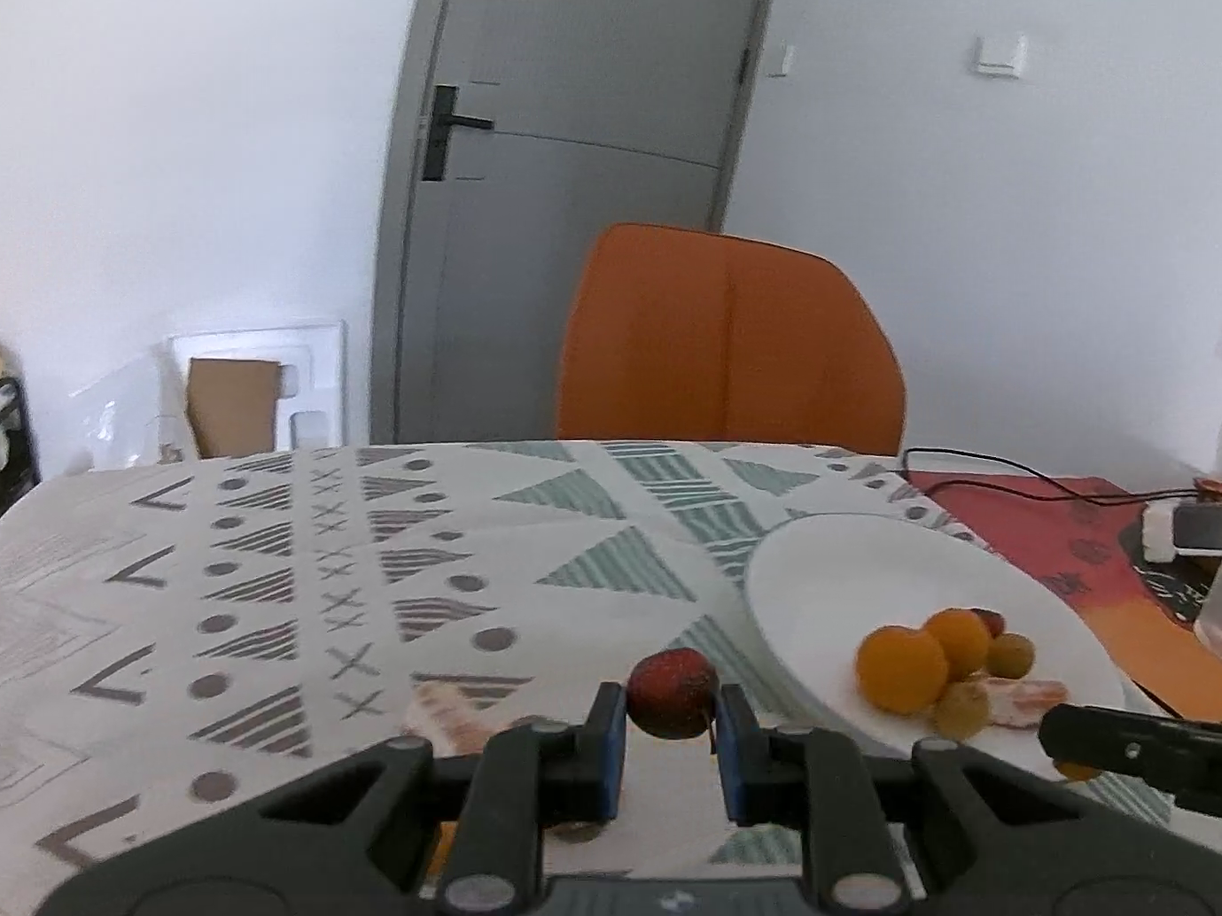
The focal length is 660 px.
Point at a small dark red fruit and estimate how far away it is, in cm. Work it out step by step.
Position in the image: (671, 693)
Opposite edges: (672, 648), (672, 740)
Size in the image = 740 - 648 = 92 px
Actual size ~ 2.1 cm
Depth = focal length * actual size / size in the image = 660 * 2.1 / 92 = 15.1 cm
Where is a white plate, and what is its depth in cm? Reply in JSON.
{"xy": [824, 573], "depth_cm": 34.7}
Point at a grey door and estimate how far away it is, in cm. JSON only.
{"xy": [576, 174], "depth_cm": 141.8}
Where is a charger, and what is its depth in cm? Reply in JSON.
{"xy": [1187, 529], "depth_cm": 51.9}
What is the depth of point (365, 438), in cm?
152.8
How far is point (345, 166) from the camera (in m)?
1.175
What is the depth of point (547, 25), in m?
1.172
